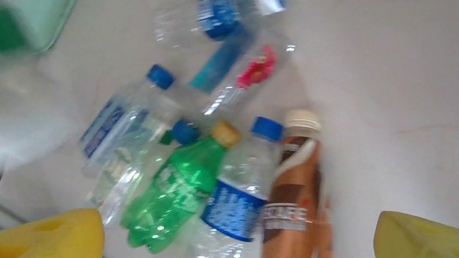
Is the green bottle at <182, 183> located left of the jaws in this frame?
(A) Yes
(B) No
A

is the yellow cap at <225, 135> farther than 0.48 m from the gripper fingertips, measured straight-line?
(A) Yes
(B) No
B

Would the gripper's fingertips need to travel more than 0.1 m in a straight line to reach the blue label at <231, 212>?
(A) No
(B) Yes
B

